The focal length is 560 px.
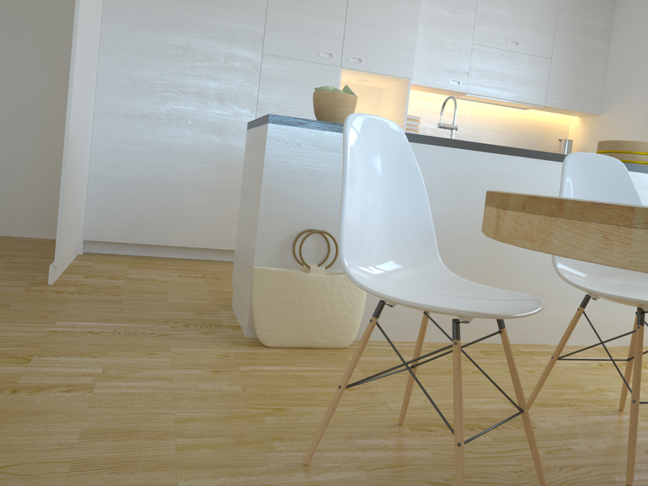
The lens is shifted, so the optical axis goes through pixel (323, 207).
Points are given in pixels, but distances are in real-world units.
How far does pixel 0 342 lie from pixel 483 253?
2.05 metres

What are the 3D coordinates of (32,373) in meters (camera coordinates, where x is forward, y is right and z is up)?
(1.77, -0.92, -0.52)

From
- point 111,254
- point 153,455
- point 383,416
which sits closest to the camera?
point 153,455

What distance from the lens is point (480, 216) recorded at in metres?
2.64

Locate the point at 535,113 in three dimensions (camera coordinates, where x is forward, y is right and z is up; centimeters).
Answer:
(543, 205, 91)

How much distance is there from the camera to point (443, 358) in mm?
2392

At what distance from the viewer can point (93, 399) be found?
1.63 metres

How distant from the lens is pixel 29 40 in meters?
4.19

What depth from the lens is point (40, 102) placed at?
167 inches

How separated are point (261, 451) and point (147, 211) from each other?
2797 mm

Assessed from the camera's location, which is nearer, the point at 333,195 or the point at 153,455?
the point at 153,455

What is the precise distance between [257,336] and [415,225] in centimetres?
98

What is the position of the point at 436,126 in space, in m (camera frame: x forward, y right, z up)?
(5.15, 1.03, 0.75)

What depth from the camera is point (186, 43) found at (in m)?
3.92

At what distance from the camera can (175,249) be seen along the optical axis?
4109mm

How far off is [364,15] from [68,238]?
2633 mm

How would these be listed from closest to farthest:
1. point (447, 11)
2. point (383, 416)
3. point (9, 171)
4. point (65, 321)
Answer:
point (383, 416)
point (65, 321)
point (9, 171)
point (447, 11)

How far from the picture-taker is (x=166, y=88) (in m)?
3.91

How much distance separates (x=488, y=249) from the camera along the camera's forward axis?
8.76ft

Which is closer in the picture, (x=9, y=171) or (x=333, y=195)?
(x=333, y=195)

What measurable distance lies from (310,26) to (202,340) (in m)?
2.68

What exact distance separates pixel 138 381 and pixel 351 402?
2.25 feet
